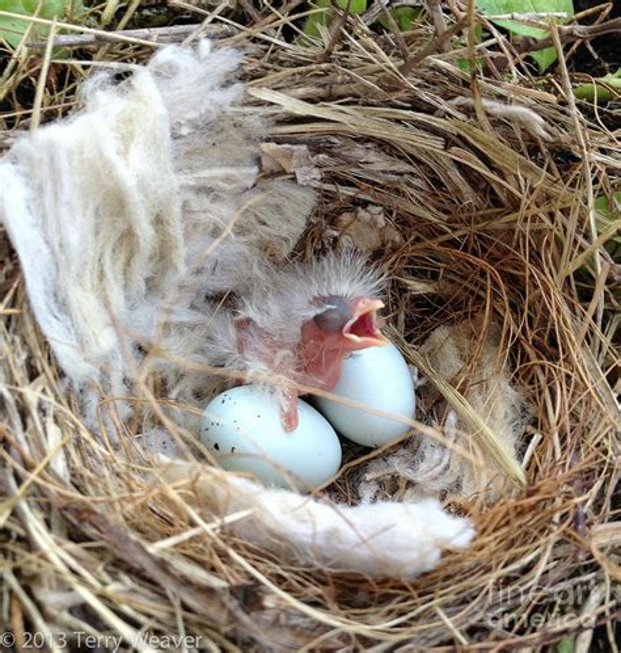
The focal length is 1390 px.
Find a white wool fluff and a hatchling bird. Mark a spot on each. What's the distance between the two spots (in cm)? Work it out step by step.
White wool fluff: pixel (330, 526), depth ≈ 15.4 cm
Hatchling bird: pixel (299, 325), depth ≈ 18.7 cm
Offset in the image plane ≈ 2.3 cm
Depth offset = 18.7 - 15.4 = 3.3 cm
Straight-line distance = √(offset in the image plane² + depth offset²) = √(2.3² + 3.3²) = 4.0 cm
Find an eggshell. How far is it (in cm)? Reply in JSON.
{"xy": [267, 439], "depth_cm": 17.2}
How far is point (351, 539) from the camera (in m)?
0.15
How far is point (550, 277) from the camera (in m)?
0.18
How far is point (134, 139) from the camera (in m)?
0.17
